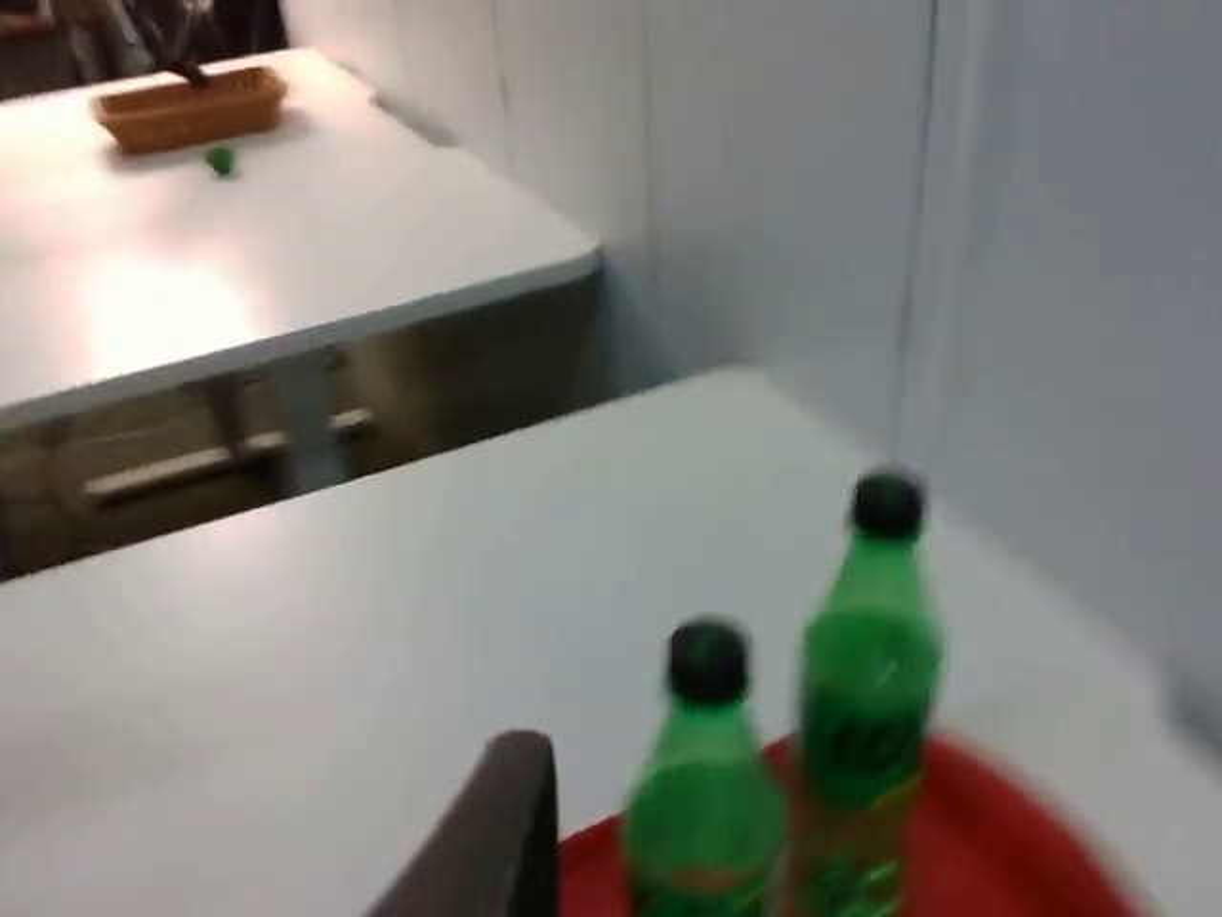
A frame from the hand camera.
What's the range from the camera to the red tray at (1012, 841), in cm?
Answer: Approx. 61.6 centimeters
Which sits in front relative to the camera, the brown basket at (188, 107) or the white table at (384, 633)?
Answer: The white table
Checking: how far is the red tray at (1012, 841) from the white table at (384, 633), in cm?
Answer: Approx. 41.9 centimeters
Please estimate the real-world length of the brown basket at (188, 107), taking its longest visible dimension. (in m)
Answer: Approx. 0.265 meters
